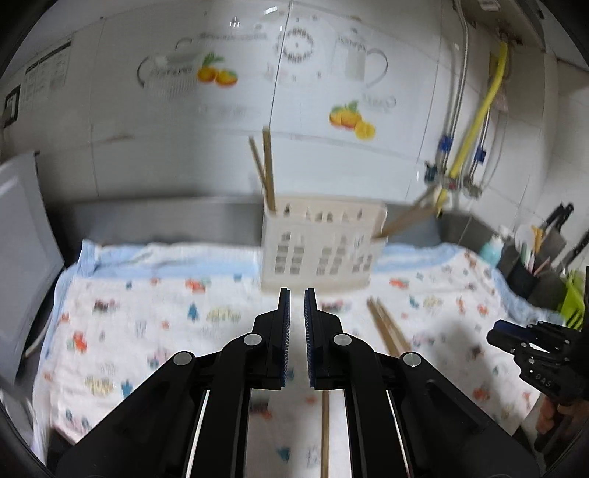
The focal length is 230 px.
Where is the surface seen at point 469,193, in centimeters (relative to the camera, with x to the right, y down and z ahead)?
(45.2, -11.6, 46.2)

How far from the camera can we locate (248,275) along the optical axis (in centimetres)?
38.0

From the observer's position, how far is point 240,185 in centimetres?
38.2

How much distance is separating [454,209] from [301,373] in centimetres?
61.3

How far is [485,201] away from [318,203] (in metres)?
0.592

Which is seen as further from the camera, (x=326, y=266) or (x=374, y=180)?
(x=374, y=180)

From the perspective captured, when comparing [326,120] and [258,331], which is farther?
[326,120]

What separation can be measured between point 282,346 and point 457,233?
0.726 m

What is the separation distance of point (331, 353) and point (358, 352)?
10mm

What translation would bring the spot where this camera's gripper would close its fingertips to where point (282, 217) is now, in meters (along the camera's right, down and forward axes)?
(-0.018, -0.060, 0.147)

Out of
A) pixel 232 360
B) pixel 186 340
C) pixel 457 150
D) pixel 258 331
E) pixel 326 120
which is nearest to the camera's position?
pixel 232 360

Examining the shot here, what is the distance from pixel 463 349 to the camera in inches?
11.08

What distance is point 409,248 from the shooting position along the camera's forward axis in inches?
21.04

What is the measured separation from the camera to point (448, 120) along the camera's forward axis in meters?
0.395

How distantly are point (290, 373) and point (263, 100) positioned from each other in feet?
1.285

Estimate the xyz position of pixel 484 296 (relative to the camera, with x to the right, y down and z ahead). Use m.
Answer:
(0.462, 0.146, 0.404)

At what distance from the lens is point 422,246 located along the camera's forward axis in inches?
22.25

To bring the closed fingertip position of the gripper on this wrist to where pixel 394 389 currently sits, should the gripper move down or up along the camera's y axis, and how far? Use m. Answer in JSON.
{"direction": "down", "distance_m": 0.019}

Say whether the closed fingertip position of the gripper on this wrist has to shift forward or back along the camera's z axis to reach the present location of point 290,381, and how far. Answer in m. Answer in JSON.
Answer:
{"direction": "forward", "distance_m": 0.102}

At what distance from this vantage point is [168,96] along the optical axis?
0.262 m

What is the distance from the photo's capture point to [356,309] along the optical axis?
349 mm

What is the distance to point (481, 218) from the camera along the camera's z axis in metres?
0.544

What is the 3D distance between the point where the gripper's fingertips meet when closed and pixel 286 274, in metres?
0.205

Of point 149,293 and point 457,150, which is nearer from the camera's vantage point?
point 149,293

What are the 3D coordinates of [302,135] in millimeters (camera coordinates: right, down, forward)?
(9, -174, 360)

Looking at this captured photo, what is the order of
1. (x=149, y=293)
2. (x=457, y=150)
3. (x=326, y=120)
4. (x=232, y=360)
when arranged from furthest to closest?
(x=457, y=150) → (x=326, y=120) → (x=149, y=293) → (x=232, y=360)

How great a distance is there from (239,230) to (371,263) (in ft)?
0.768
